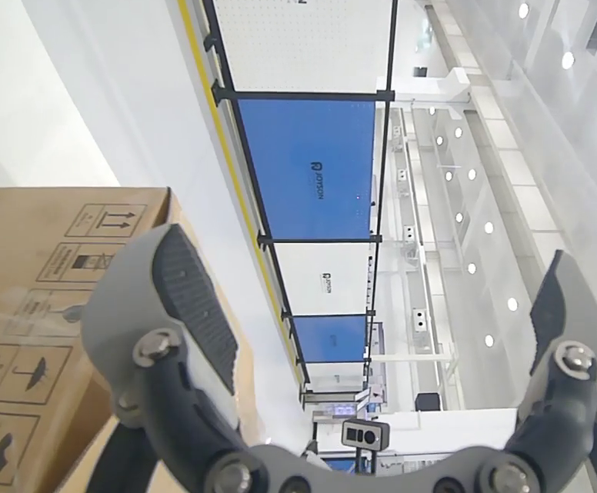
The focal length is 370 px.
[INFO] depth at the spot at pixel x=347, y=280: 13.2 ft
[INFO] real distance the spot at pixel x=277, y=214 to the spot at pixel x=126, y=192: 10.0 ft
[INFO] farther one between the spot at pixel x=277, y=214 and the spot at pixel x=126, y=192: the spot at pixel x=277, y=214
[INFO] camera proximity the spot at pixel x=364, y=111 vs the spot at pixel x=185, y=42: the spot at pixel x=185, y=42
